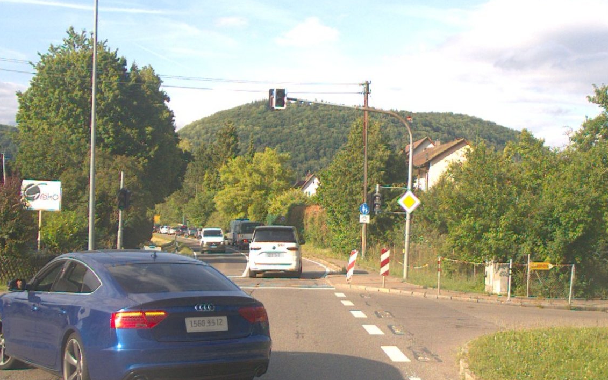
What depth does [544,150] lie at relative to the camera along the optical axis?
27885 mm

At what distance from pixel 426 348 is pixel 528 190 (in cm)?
2278

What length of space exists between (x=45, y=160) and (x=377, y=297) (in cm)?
3666

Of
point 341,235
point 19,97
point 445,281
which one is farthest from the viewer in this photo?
point 19,97

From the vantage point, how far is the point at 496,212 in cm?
2691

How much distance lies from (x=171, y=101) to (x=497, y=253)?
50.5 m

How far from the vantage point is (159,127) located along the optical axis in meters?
71.2

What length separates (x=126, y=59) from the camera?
73.6 meters

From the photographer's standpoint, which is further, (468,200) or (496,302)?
(468,200)

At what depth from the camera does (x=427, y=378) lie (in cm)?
969

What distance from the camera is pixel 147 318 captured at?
740 cm

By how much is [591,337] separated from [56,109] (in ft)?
196

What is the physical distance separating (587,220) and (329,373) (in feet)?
58.9

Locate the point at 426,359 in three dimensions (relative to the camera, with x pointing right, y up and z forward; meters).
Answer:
(1.59, -2.10, 11.18)

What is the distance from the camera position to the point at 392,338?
13421mm

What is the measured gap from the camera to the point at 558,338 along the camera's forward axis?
12576mm

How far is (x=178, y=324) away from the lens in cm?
750

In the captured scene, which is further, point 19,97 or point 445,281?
point 19,97

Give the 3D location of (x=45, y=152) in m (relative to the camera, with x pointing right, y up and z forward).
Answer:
(-16.18, 2.24, 54.91)

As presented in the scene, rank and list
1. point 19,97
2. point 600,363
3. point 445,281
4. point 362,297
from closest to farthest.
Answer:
point 600,363
point 362,297
point 445,281
point 19,97

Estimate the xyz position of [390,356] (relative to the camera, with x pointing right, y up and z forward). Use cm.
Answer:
(116, -211, 1151)

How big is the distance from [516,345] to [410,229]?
33.0 meters

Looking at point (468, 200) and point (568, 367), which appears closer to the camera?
point (568, 367)
